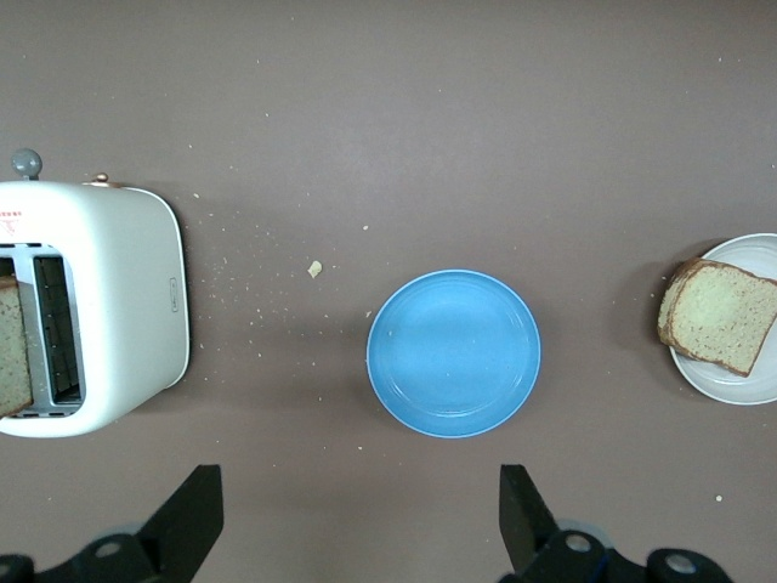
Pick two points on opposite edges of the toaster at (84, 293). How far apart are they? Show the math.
Physical size: about 15.7 cm
Opposite edges: (18, 293), (186, 293)
Size in pixels = 186 - 18 = 168 px
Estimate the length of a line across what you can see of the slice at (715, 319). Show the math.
Physical size: about 10.8 cm
Opposite edges: (701, 359), (735, 266)
Size in pixels = sqrt((735 - 701)^2 + (359 - 266)^2) = 99 px
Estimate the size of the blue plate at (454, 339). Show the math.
Physical size: about 19.8 cm
Opposite edges: (367, 354), (539, 354)
Size in pixels = 539 - 367 = 172 px
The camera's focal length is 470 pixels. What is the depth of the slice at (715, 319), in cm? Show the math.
Distance from the camera = focal length * physical size / size in pixels = 470 * 10.8 / 99 = 51.3 cm
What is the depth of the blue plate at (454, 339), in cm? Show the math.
Distance from the camera = focal length * physical size / size in pixels = 470 * 19.8 / 172 = 54.1 cm
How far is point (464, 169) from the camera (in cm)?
52.7
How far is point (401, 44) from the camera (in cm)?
50.8
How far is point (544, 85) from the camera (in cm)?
51.3
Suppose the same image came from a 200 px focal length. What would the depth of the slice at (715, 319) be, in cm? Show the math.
Distance from the camera = focal length * physical size / size in pixels = 200 * 10.8 / 99 = 21.8 cm
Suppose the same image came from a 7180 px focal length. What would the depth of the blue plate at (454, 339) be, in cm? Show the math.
Distance from the camera = focal length * physical size / size in pixels = 7180 * 19.8 / 172 = 826.5 cm
